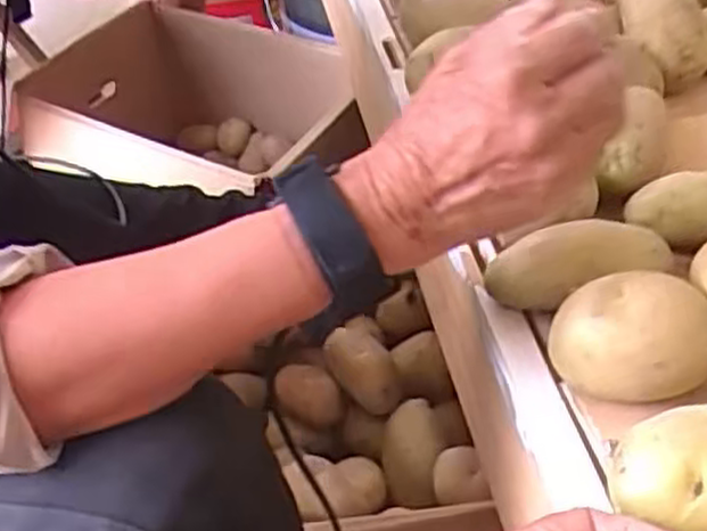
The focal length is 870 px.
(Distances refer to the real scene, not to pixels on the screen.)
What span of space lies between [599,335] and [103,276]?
223mm

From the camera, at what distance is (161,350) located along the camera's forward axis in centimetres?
35.1

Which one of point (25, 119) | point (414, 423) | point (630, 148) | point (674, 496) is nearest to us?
point (674, 496)

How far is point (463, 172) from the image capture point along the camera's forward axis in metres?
0.354

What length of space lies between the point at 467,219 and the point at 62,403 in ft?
0.591

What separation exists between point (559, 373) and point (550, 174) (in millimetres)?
119

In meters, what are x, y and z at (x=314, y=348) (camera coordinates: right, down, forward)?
(-0.035, 0.076, 0.801)

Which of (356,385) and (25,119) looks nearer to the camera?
(356,385)

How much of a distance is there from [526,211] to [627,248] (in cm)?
9.1

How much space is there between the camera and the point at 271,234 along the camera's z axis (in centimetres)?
35.7

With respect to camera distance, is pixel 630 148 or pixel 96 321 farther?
pixel 630 148

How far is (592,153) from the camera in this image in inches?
14.10

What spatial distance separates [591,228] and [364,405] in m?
0.359

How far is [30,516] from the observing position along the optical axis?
37.3 centimetres

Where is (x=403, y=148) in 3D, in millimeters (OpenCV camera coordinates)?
(21, -49, 365)

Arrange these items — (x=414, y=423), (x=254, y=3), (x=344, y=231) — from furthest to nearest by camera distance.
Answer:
(x=254, y=3)
(x=414, y=423)
(x=344, y=231)

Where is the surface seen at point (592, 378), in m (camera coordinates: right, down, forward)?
(0.114, 0.054, 0.410)

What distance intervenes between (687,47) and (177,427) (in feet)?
1.449

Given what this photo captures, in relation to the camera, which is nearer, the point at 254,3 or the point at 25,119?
the point at 25,119

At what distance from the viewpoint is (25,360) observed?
342mm

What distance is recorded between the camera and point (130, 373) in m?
0.349

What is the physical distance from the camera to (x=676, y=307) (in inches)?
15.54

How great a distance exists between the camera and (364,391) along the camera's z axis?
75.1 centimetres
